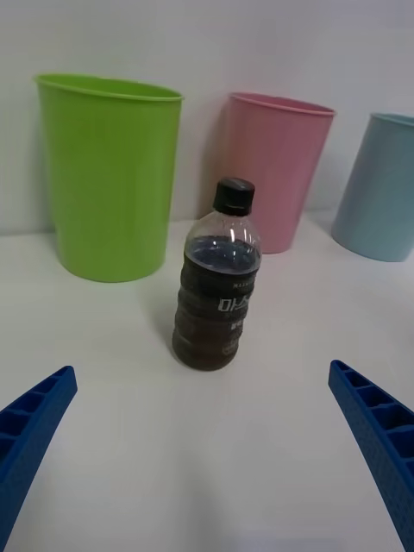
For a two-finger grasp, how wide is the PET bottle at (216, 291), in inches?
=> 2.5
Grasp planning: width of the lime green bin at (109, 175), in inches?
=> 5.9
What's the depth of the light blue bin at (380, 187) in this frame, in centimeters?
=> 55.6
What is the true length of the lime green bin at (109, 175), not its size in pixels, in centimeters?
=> 26.7
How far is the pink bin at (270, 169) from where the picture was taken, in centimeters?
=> 48.7
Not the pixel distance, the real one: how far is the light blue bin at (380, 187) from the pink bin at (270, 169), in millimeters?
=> 208
